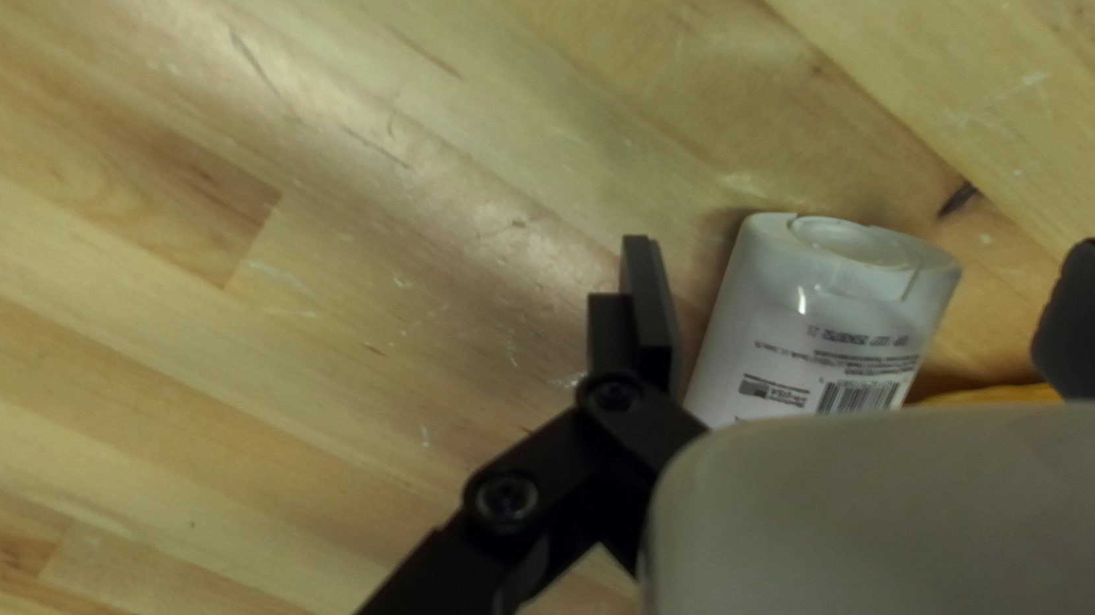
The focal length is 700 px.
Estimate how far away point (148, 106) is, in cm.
16.3
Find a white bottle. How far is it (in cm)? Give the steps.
Location: (838, 286)
Opposite edges: (717, 301), (918, 367)
Size in the image = √((918 - 717)² + (367 - 301)²) = 212 px
Physical size ≈ 5.2 cm
Distance = focal length · physical size / size in the image = 700 · 5.2 / 212 = 17.2 cm
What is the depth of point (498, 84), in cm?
16.3
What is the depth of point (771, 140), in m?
0.172
